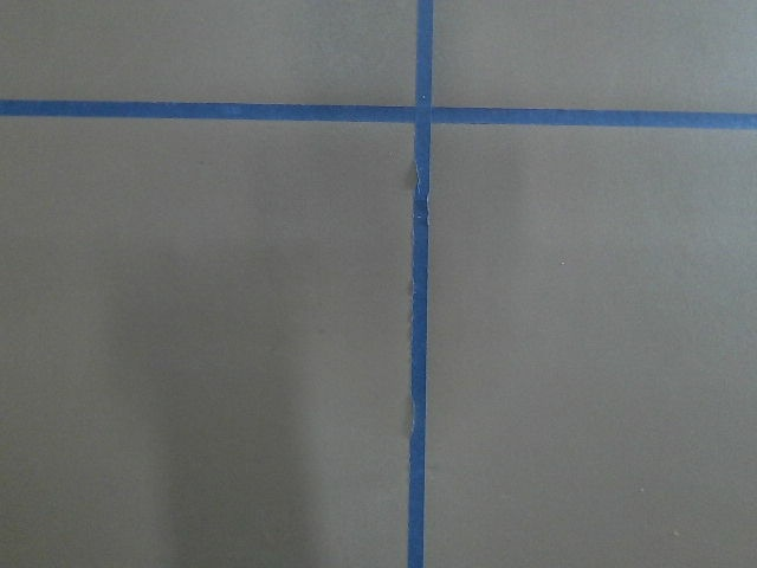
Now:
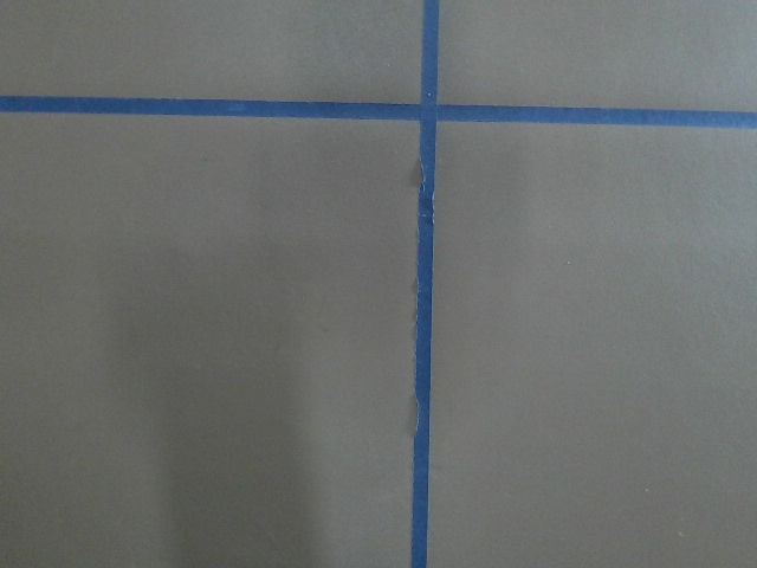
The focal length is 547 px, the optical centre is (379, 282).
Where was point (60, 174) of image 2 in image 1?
[57, 177]
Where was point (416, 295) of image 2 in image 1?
[412, 296]
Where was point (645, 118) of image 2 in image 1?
[638, 120]
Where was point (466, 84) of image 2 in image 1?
[460, 87]
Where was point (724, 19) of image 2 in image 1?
[716, 21]
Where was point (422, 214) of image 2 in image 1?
[417, 216]
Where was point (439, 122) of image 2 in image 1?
[433, 124]
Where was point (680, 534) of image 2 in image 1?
[675, 533]
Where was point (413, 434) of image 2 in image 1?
[409, 435]
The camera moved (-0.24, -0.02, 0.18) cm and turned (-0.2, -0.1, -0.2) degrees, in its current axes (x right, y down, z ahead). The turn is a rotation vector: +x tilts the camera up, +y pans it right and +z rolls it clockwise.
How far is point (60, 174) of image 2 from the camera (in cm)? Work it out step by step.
In image 1: (57, 177)
Lens distortion: small
Without the rotation = (57, 177) rotated by (0.2, 0.1, 0.2) degrees = (58, 174)
Shift in x = 58 - 60 = -2 px, too small to triangulate
Depth by eye ~ 34.3 cm
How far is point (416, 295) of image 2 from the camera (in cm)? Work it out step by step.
In image 1: (412, 296)
Lens distortion: small
Without the rotation = (412, 296) rotated by (0.2, 0.1, 0.2) degrees = (413, 294)
Shift in x = 413 - 416 = -3 px, too small to triangulate
Depth by eye ~ 35.1 cm
